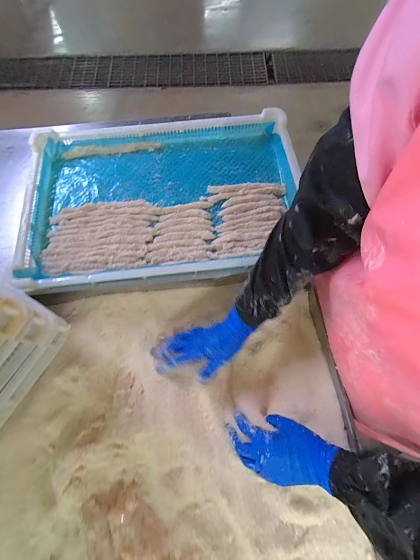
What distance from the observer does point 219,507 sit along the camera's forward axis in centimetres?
40.9

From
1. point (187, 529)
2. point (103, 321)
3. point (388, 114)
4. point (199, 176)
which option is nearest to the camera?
point (388, 114)

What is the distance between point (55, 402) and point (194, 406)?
247 mm

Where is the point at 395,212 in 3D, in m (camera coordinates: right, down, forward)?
(0.161, -0.059, 0.228)

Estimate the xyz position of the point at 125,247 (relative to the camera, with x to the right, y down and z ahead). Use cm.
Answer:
(-17.3, -6.7, 53.8)

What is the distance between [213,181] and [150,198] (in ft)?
0.50

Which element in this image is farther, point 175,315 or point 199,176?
point 199,176

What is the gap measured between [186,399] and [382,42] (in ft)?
1.72

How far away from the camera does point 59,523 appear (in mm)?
410

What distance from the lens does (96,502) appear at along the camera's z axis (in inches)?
16.43

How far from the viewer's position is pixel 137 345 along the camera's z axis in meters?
0.53

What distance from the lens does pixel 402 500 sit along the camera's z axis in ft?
0.94

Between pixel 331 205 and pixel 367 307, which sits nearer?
pixel 367 307

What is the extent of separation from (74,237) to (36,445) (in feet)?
1.27

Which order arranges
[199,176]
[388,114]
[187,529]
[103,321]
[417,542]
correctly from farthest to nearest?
[199,176] → [103,321] → [187,529] → [417,542] → [388,114]

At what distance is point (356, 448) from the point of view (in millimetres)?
404

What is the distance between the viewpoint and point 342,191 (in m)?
0.30

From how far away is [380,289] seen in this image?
0.789 feet

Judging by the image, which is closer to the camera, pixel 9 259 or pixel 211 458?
pixel 211 458

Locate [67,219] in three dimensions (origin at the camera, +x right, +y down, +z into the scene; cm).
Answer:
(-31.0, -13.2, 57.0)

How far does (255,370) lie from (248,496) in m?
0.19

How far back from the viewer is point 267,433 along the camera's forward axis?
0.41 metres

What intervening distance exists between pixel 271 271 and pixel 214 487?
0.36m
